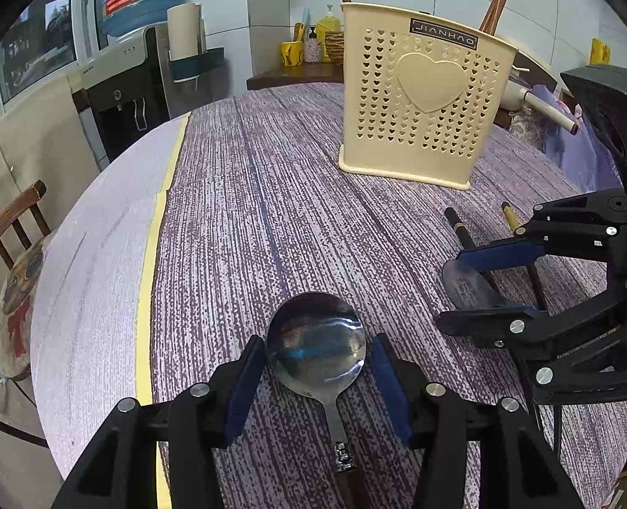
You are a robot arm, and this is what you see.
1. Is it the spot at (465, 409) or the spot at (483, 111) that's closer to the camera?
The spot at (465, 409)
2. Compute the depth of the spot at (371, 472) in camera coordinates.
8.2 centimeters
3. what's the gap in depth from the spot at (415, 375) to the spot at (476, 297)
4.7 centimeters
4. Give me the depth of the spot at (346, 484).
7.9 centimeters
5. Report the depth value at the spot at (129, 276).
15.4 centimeters
